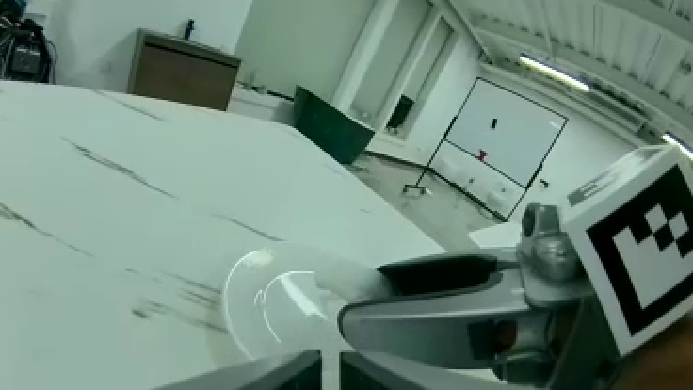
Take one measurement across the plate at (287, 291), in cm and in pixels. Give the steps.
True span ≈ 12.5 cm
Edge pixels: (222, 304), (393, 291)
Apparent span = √((393 − 222)² + (304 − 291)²) = 171 px
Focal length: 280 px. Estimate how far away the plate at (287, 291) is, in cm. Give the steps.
Depth = focal length × true span ÷ apparent span = 280 × 12.5 ÷ 171 = 20.5 cm
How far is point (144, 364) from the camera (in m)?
0.125
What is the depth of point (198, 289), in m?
0.186
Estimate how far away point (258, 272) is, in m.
0.221
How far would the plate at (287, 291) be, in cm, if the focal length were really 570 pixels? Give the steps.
Depth = focal length × true span ÷ apparent span = 570 × 12.5 ÷ 171 = 41.7 cm
